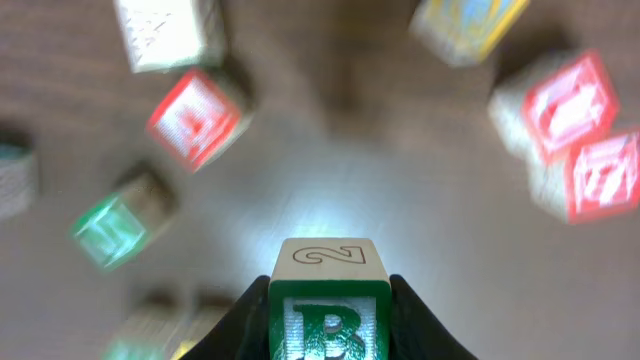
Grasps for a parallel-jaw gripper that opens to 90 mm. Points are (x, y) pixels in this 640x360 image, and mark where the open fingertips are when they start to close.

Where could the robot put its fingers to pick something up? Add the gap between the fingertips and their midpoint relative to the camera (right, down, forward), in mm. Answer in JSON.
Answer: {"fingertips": [[101, 184], [173, 245]], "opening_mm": 51, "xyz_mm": [-104, 20, 181]}

